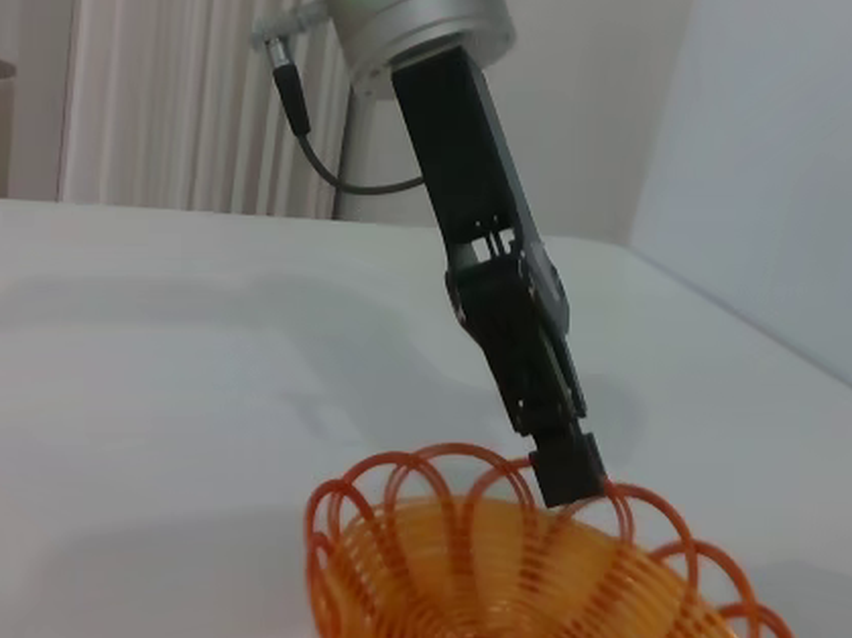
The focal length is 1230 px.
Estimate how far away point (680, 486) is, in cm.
50.7
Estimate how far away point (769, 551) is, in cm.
46.5
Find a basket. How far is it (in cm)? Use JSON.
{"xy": [495, 630], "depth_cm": 36.6}
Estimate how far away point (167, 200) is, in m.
1.900
